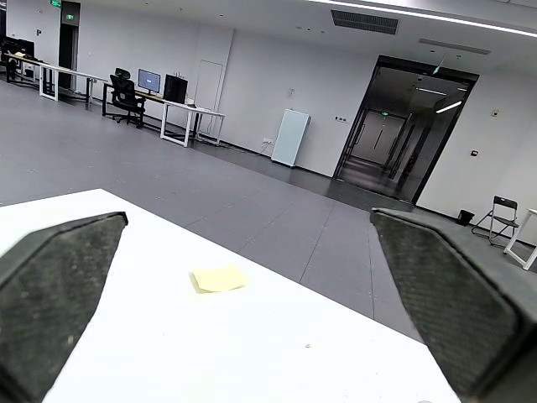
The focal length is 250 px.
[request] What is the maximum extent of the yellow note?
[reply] 83 millimeters
